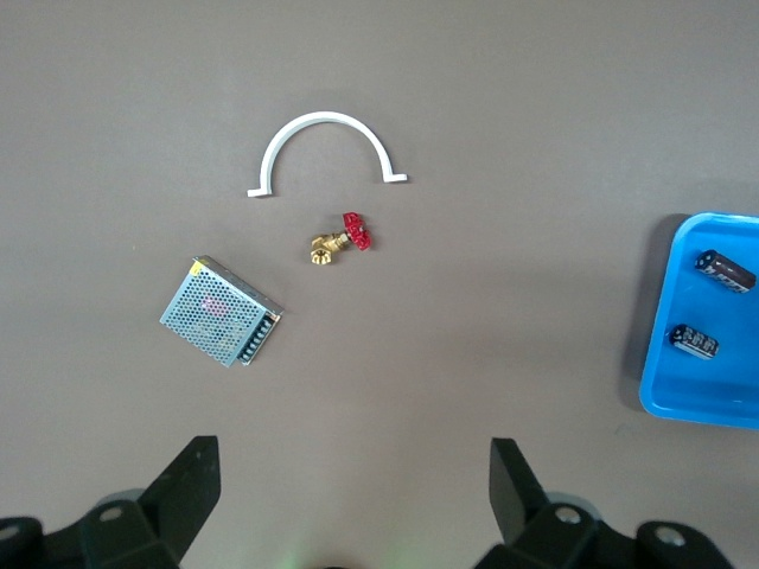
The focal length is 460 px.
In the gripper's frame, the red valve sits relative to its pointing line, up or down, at 92 millimetres up.
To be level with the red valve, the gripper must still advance 403 millimetres.
